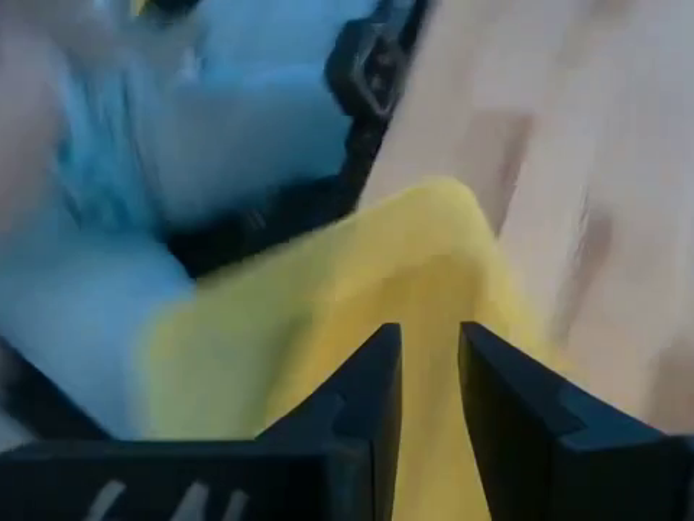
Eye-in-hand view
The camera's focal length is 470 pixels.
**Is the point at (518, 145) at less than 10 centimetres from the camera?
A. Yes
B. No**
B

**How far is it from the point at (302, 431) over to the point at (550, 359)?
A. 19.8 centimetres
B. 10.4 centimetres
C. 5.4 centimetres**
A

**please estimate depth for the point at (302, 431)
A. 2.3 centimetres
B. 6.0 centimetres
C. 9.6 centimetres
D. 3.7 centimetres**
B

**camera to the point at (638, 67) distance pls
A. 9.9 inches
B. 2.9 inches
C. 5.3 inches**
A

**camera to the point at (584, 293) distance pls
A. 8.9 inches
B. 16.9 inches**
A

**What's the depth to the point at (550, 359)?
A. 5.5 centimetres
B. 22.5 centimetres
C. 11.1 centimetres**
B

